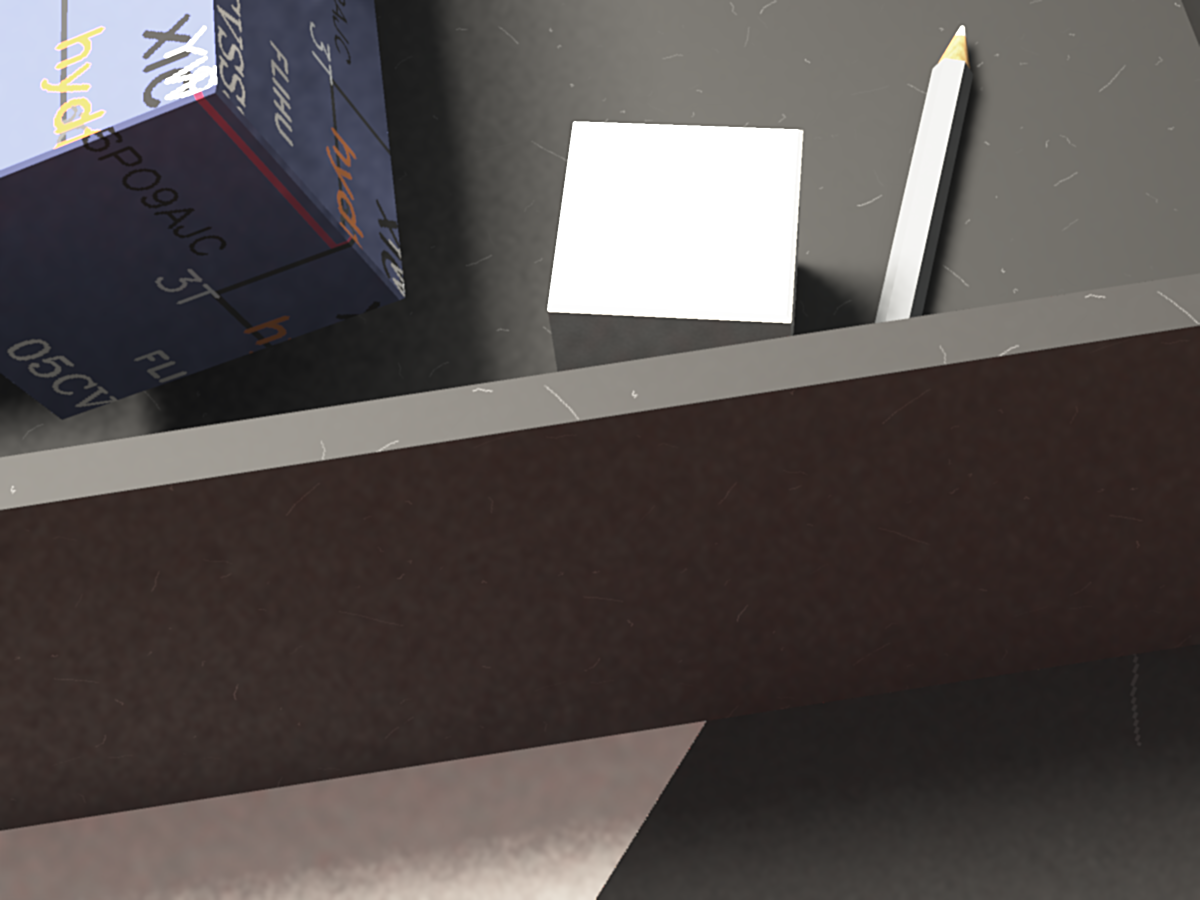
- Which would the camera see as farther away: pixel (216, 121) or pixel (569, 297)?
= pixel (569, 297)
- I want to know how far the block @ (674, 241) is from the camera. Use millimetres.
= 371
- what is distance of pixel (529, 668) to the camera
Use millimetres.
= 341
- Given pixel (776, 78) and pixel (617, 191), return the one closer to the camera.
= pixel (617, 191)
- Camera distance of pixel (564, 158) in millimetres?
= 443
